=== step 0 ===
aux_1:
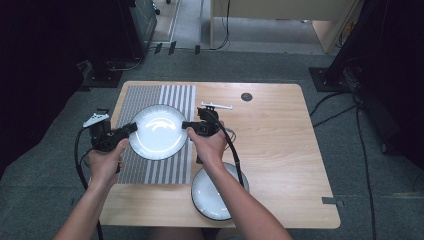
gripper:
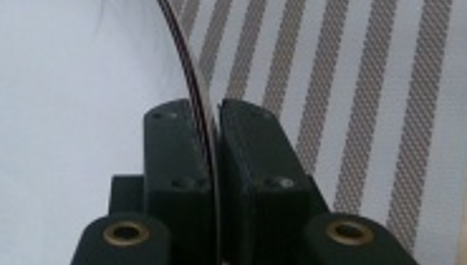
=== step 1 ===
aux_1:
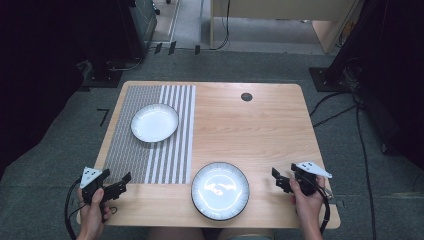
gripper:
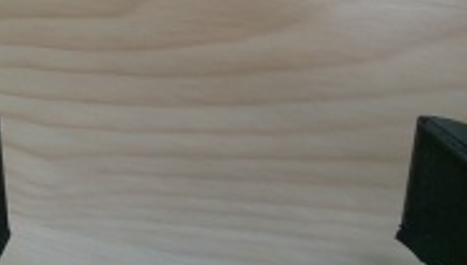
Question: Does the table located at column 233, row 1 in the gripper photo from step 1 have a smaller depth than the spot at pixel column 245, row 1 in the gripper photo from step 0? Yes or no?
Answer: Yes

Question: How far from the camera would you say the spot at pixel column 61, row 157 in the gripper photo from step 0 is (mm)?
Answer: 159 mm

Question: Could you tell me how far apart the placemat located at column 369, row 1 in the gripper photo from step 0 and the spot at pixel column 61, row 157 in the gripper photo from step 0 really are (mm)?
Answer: 166 mm

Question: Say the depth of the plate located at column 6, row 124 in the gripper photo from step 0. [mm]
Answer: 169 mm

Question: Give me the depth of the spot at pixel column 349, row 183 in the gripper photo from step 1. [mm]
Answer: 134 mm

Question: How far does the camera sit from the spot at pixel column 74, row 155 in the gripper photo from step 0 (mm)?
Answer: 157 mm

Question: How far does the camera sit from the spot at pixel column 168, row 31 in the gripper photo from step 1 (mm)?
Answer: 166 mm

